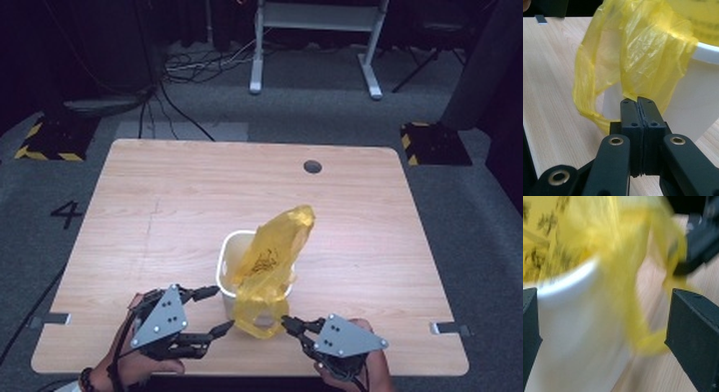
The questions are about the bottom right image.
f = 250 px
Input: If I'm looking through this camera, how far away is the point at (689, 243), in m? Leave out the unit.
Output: 0.183
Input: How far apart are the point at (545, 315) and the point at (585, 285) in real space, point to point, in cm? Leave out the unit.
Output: 2.7
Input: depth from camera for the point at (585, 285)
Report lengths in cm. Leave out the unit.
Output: 12.8
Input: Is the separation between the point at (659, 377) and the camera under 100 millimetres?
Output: nope
